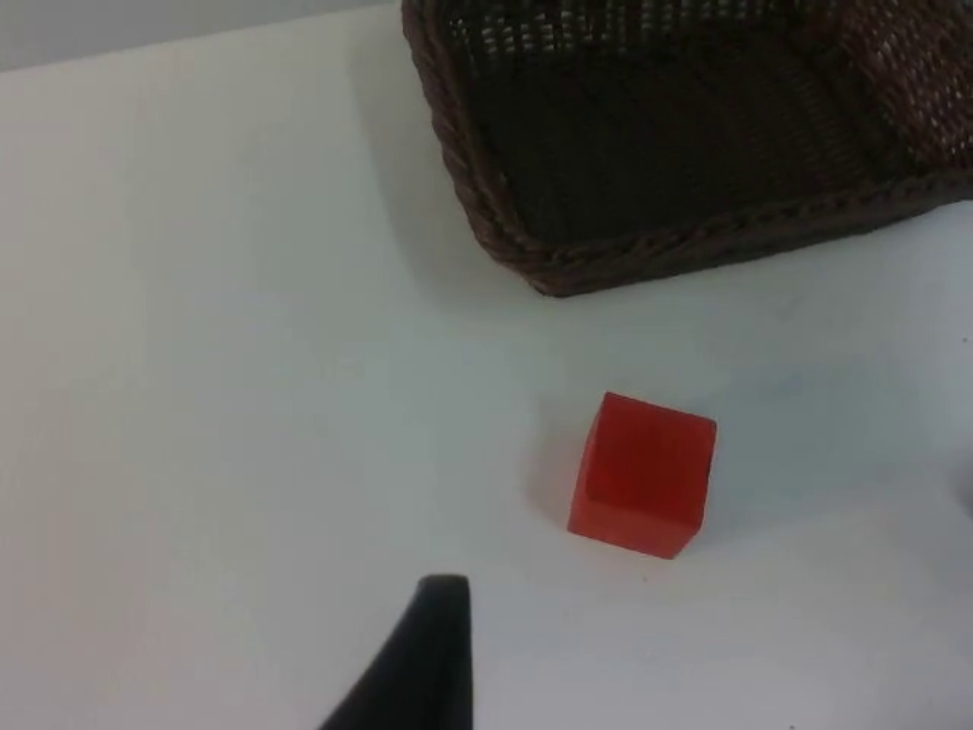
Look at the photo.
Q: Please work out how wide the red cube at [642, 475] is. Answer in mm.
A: 52 millimeters
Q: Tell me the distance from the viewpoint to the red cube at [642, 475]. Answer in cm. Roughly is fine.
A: 38 centimeters
